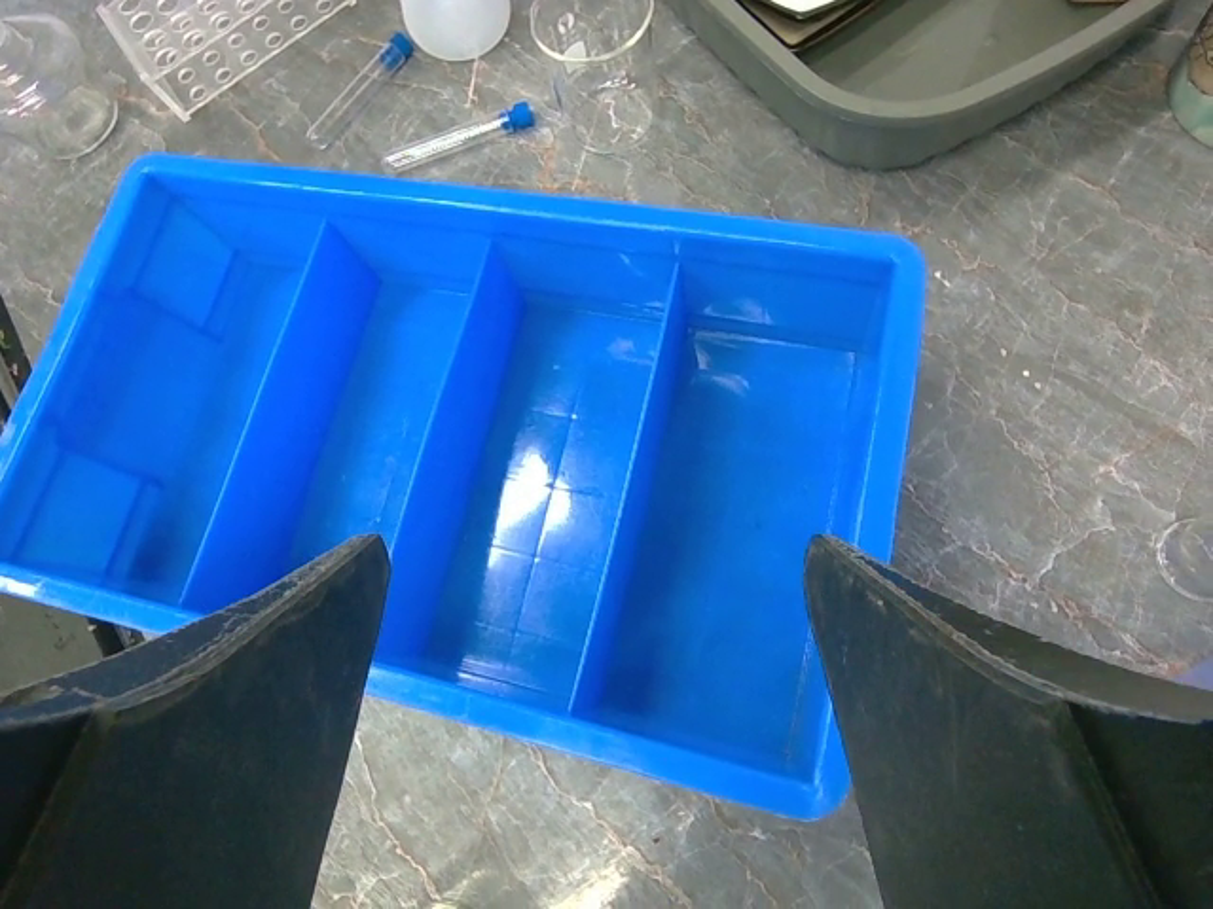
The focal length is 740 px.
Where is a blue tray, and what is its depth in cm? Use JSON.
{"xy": [596, 415], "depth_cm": 34.9}
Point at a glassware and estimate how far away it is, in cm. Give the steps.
Pixel: (596, 42)
Endpoints: (554, 76), (651, 76)
Apparent size = 651 - 554 = 97 px
Real size ≈ 5.5 cm
Distance = focal length × real size / apparent size = 740 × 5.5 / 97 = 42.0 cm
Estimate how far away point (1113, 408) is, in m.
0.318
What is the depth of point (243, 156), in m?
0.439
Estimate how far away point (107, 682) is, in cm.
7.9
